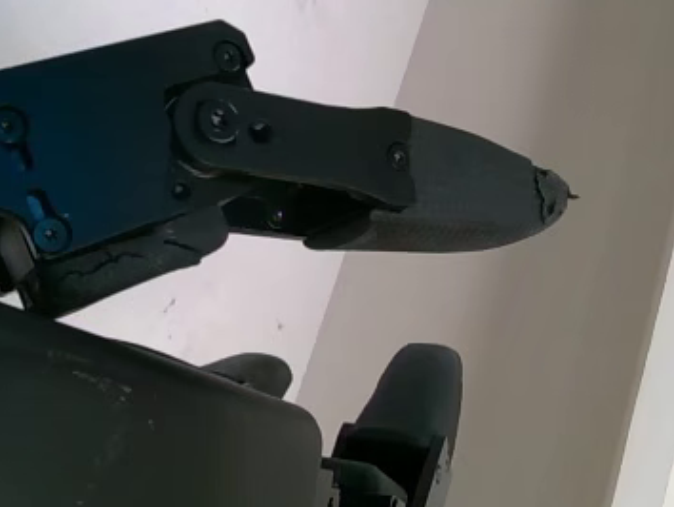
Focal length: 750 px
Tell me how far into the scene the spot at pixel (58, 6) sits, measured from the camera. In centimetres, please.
about 25.8 centimetres
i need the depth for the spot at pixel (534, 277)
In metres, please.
about 0.568 metres
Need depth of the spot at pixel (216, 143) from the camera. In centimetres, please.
about 8.6 centimetres
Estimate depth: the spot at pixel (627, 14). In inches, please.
about 24.2 inches
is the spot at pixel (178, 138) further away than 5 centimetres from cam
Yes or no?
yes
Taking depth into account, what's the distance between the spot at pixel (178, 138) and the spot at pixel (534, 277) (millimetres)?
about 511 millimetres
